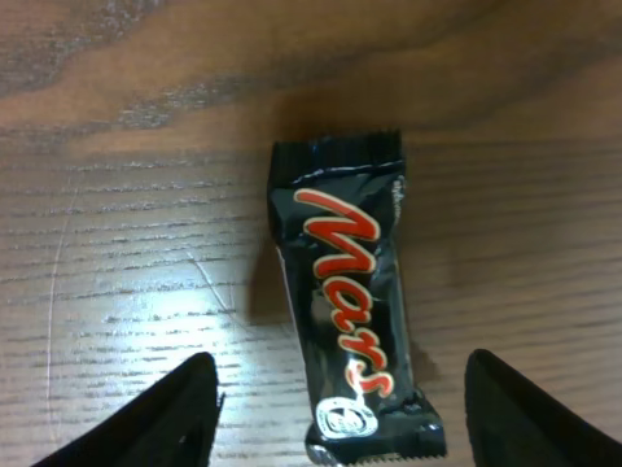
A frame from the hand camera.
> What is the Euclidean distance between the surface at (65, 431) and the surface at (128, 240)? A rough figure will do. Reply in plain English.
Just about 6 centimeters.
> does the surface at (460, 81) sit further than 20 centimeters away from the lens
No
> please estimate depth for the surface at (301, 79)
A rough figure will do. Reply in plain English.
The depth is 10 centimeters.
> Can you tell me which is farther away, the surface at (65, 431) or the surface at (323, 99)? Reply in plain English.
The surface at (65, 431) is further away.
